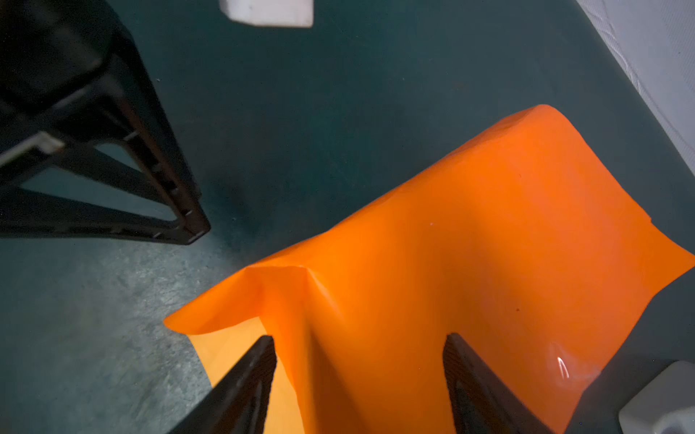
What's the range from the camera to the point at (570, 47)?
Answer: Roughly 36.6 cm.
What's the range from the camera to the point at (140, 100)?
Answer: Roughly 8.0 cm.
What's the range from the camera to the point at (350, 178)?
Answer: Roughly 22.0 cm.
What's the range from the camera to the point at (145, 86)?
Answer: Roughly 8.3 cm.
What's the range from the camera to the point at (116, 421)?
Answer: Roughly 14.4 cm.
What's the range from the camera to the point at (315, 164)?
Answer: Roughly 21.5 cm.
